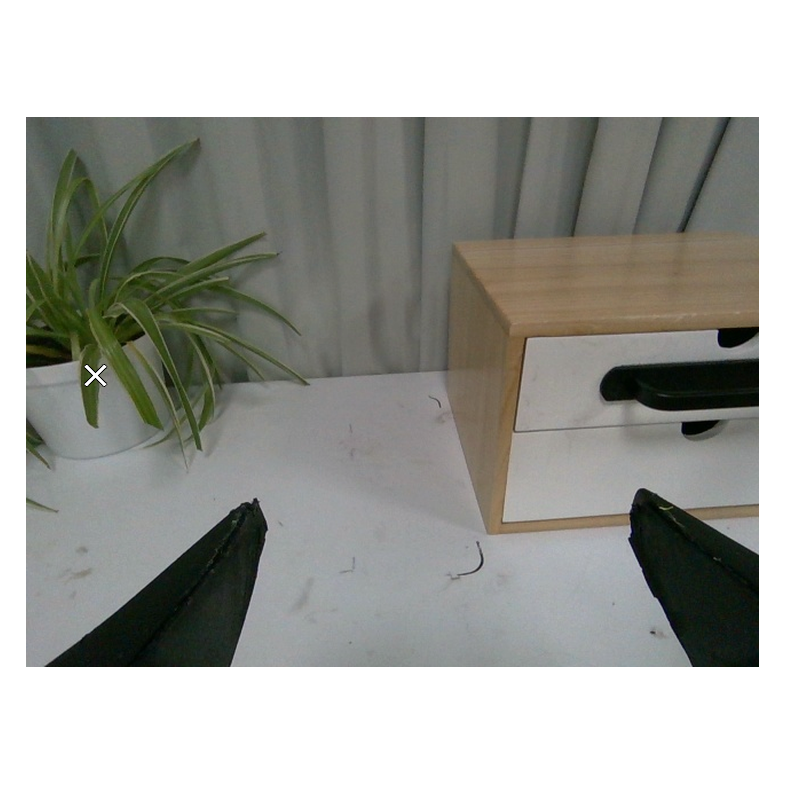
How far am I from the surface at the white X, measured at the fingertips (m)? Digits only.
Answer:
0.396
